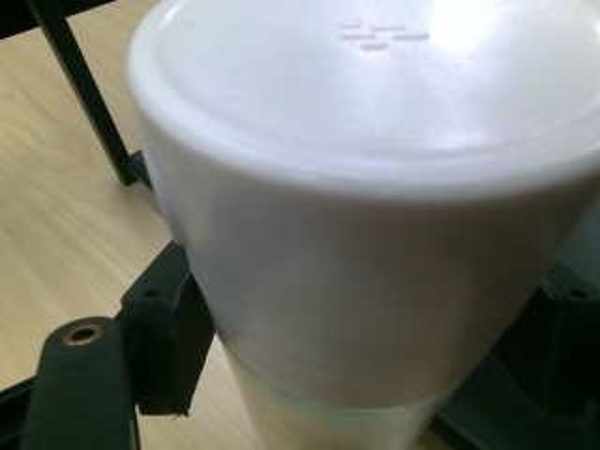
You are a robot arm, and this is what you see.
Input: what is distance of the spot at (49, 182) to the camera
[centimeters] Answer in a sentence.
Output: The distance from the camera to the spot at (49, 182) is 26.3 cm.
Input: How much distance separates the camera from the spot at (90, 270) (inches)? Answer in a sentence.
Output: The spot at (90, 270) has a depth from the camera of 8.6 in.
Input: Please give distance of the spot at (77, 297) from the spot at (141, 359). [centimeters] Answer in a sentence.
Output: Taking depth into account, the spot at (77, 297) and the spot at (141, 359) are 16.2 cm apart.
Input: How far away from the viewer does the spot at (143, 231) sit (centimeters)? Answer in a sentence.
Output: Measured from the camera, the spot at (143, 231) is 23.3 cm away.
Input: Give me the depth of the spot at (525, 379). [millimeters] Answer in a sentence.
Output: The depth of the spot at (525, 379) is 77 mm.
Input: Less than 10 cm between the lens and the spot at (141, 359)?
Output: Yes
